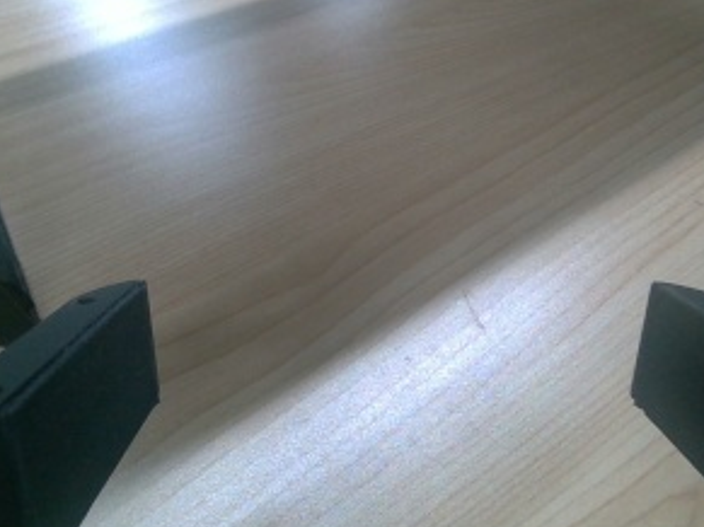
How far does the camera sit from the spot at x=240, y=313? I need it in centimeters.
17.2 cm.
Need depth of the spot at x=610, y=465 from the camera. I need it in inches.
5.7 in.
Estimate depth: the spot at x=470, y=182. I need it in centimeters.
21.2 cm.
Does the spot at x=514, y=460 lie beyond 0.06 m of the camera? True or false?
True.
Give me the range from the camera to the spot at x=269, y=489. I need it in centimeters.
13.8 cm.
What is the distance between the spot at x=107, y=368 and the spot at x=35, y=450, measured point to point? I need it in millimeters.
18 mm.
